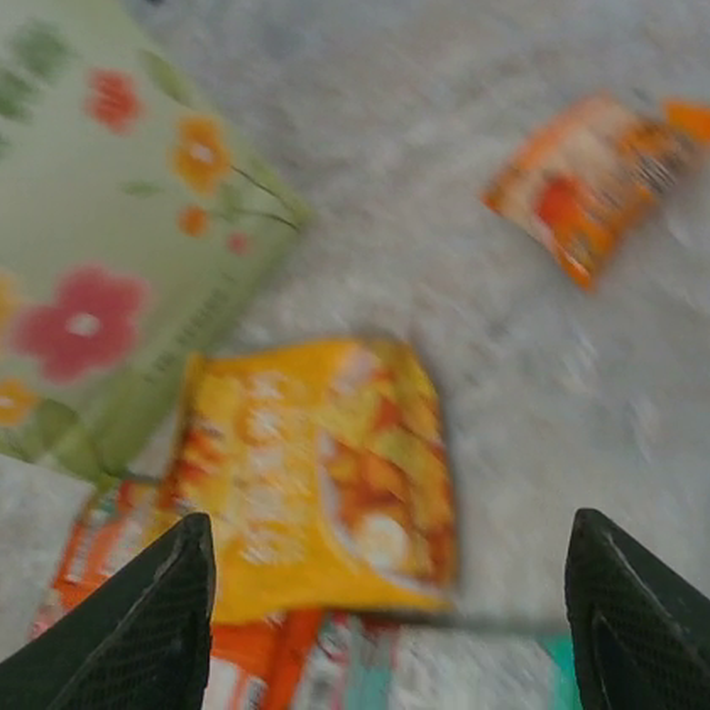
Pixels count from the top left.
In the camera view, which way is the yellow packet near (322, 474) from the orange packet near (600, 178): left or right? left
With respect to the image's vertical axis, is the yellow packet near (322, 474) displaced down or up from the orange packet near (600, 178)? down
